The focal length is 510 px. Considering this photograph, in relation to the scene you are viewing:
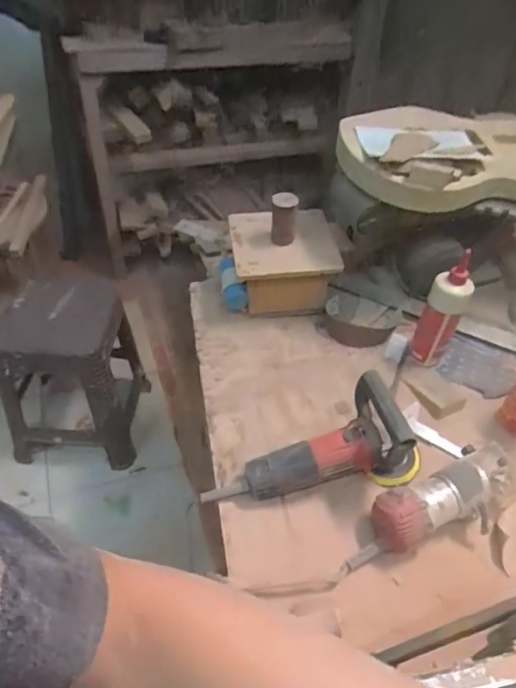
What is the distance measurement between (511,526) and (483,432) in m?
0.173

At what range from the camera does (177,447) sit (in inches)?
64.85

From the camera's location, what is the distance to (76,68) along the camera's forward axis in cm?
149.3

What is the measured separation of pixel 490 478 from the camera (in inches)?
30.22

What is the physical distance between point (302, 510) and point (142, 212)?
138.3cm

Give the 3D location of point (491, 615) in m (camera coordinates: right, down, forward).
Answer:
(0.217, 0.252, 0.474)

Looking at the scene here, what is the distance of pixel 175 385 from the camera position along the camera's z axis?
189.2cm

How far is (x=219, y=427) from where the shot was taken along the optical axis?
857 millimetres

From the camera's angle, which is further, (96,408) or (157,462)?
(157,462)

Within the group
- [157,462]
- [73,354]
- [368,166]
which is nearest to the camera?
[368,166]

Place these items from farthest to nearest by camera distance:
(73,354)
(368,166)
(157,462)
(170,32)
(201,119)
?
1. (201,119)
2. (157,462)
3. (170,32)
4. (73,354)
5. (368,166)

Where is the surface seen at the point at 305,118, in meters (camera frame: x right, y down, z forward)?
(0.175, -0.823, 1.866)

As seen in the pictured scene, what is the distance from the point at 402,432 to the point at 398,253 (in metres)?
0.525

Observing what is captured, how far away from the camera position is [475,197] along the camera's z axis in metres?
0.867

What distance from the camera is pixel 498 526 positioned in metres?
0.744

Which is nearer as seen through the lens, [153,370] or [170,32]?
[170,32]

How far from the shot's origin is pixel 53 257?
1743 mm

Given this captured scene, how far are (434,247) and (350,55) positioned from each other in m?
0.953

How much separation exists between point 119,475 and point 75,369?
40.8 centimetres

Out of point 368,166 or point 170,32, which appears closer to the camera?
point 368,166

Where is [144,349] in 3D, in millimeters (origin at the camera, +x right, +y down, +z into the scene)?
(-422, 21, 1897)

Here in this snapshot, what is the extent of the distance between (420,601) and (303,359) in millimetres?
451

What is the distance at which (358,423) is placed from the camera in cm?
76.8
